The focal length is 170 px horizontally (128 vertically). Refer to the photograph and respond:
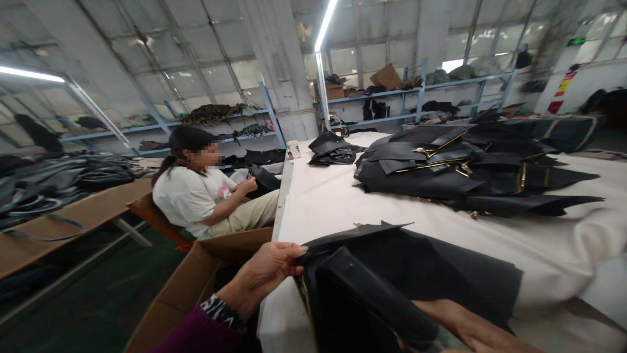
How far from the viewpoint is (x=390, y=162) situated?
0.646 m

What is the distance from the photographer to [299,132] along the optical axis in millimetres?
3661

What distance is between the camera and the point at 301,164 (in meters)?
1.198

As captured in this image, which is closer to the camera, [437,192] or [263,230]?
[437,192]

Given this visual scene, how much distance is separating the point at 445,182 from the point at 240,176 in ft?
6.209

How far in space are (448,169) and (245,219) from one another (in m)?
0.909

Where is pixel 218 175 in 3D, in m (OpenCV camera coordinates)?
(-0.586, -0.008, 1.069)

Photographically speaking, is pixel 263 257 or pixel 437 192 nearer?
pixel 263 257

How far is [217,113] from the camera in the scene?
3.439 meters

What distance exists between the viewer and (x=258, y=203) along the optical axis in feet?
2.840

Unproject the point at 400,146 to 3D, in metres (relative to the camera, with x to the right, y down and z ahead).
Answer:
(0.357, -0.158, 0.691)

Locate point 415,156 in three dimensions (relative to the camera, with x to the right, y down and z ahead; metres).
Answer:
(0.367, -0.095, 0.603)

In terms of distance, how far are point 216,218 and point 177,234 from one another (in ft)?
1.324

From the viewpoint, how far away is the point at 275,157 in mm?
2168

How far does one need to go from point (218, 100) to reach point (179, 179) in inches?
154.95

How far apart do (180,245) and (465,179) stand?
1.428 metres

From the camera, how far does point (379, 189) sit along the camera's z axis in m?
0.619

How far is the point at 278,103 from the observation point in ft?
11.308

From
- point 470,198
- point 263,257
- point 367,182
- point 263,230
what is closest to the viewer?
point 263,257

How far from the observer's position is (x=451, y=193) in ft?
1.546

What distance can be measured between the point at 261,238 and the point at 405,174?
0.750 m

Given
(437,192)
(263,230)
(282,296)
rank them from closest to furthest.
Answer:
(282,296) → (437,192) → (263,230)
